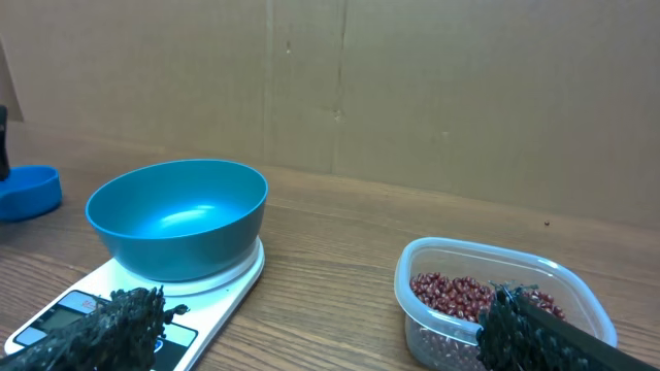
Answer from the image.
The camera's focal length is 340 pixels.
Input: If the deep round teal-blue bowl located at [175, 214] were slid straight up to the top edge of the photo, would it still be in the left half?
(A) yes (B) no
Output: (A) yes
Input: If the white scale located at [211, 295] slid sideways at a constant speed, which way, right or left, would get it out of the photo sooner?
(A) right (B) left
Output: (B) left
